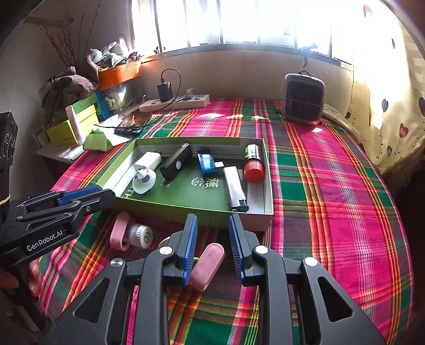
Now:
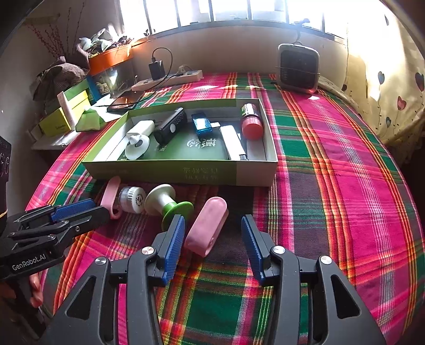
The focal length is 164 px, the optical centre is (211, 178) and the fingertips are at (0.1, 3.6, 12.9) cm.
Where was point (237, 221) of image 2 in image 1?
[231, 264]
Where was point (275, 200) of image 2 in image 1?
[269, 244]
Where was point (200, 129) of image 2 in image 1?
[204, 169]
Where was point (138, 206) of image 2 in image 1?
[146, 242]
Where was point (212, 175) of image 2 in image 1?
[213, 221]
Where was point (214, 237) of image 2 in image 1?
[211, 277]
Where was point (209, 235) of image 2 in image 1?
[207, 276]
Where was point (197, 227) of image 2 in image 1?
[198, 269]
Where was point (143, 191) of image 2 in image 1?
[150, 230]
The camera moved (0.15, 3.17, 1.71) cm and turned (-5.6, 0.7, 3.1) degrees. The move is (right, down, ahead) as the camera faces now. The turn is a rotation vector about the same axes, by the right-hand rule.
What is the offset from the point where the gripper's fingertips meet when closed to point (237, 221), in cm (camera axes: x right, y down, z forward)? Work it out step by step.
Match in image 1: (231, 264)
Lens distortion: too large to triangulate
Estimated depth ≈ 14.2 cm
Right of the camera ≈ 2.3 cm
Down from the camera ≈ 3.9 cm
Offset = (right, down, depth) − fingertips = (2.3, 3.9, 14.2) − (0.1, 3.6, 12.9) = (2.2, 0.3, 1.3) cm
Would the fingertips close on that exact spot? maybe
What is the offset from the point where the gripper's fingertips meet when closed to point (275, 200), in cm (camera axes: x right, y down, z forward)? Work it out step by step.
Match in image 1: (269, 244)
Lens distortion: too large to triangulate
Estimated depth ≈ 15.2 cm
Right of the camera ≈ 6.4 cm
Down from the camera ≈ 2.2 cm
Offset = (right, down, depth) − fingertips = (6.4, 2.2, 15.2) − (0.1, 3.6, 12.9) = (6.3, -1.4, 2.3) cm
Would the fingertips close on that exact spot? no
